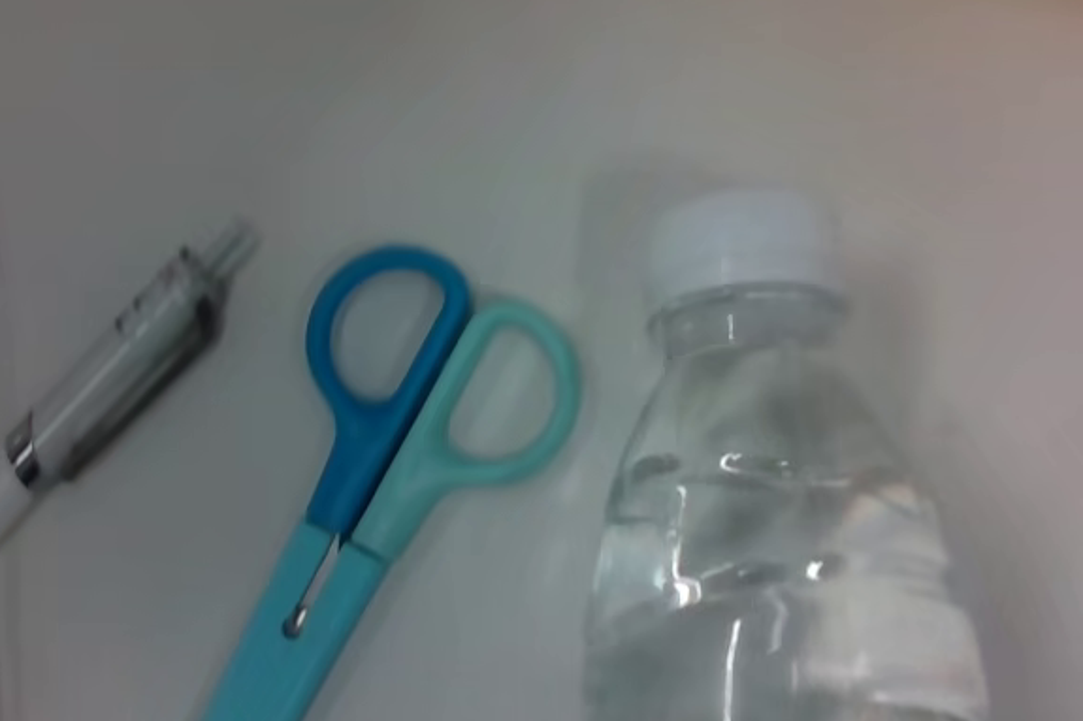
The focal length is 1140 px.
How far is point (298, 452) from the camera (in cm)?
22.0
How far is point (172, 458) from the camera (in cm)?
22.2
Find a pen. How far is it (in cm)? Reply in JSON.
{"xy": [168, 326], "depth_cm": 22.2}
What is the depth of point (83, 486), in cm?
22.4
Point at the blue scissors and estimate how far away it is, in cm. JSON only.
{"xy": [394, 464], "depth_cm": 21.4}
